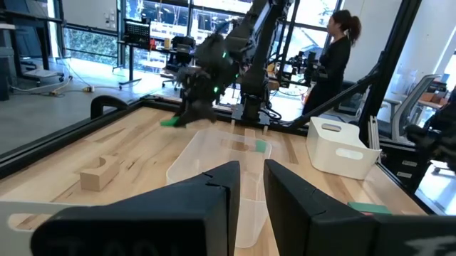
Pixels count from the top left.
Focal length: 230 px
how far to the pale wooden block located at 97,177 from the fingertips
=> Around 13 inches
